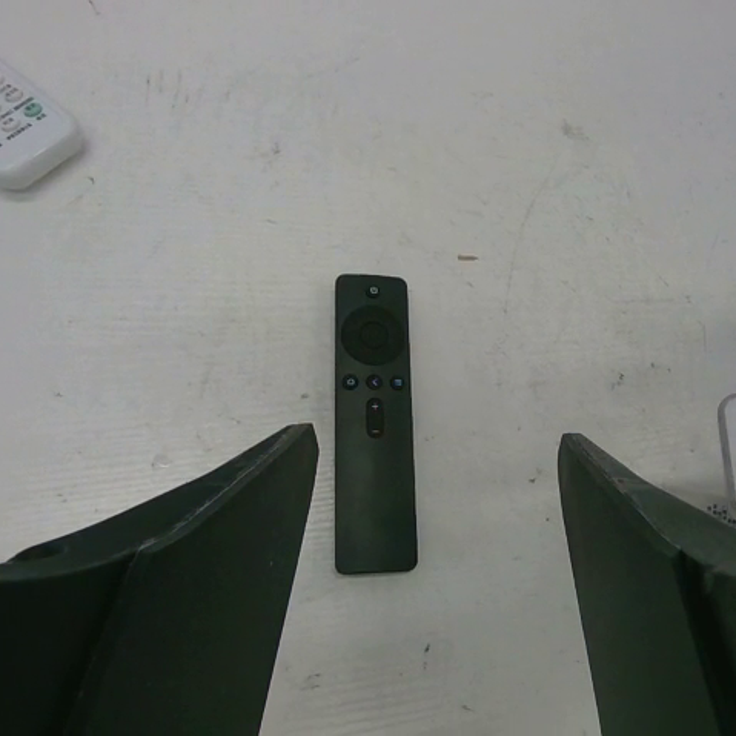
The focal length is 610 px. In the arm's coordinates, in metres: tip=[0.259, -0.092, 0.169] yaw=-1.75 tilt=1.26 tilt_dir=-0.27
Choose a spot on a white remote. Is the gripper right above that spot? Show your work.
White remote: pixel (19, 132)
Where the gripper would land: (363, 516)
Error right in the picture ≈ -0.177 m
Error up in the picture ≈ 0.168 m
Picture right, in the arm's axes = (cos(yaw), sin(yaw)) = (cos(-1.75), sin(-1.75)) = (-0.178, -0.984)
Picture up, in the arm's axes = (-sin(yaw), cos(yaw)) = (0.984, -0.178)
Move = error right × picture right + error up × picture up = -0.177 × (-0.178, -0.984) + 0.168 × (0.984, -0.178) = (0.197, 0.144) m
Target = tip + move = (0.259, -0.092) + (0.197, 0.144) = (0.456, 0.052) m
Distance to move = √(0.197² + 0.144²) = 0.244 m
Lined up (within 0.02 m)? 0.244 ≥ 0.02, so no
